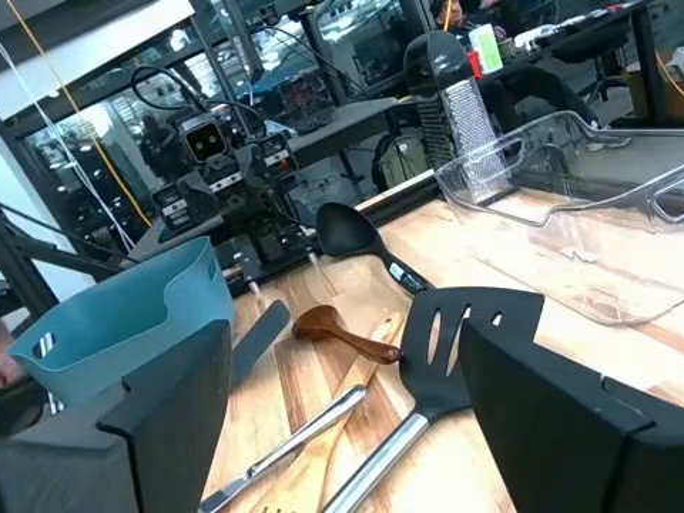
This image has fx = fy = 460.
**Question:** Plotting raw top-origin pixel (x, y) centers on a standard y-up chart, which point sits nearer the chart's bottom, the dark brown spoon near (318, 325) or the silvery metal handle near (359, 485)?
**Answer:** the dark brown spoon

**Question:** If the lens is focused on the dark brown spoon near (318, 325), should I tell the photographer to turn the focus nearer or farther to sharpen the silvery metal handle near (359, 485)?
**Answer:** nearer

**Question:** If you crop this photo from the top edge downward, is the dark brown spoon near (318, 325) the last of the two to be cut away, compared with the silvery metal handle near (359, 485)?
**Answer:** no

